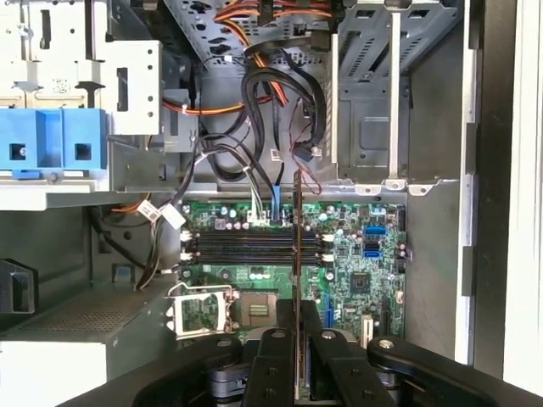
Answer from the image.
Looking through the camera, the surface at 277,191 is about 0.344 meters away.
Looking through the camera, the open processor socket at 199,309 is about 0.371 meters away.
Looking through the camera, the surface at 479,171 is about 0.202 meters away.
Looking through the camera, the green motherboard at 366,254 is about 0.353 meters away.
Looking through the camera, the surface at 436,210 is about 0.292 meters away.
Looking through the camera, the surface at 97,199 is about 0.288 meters away.
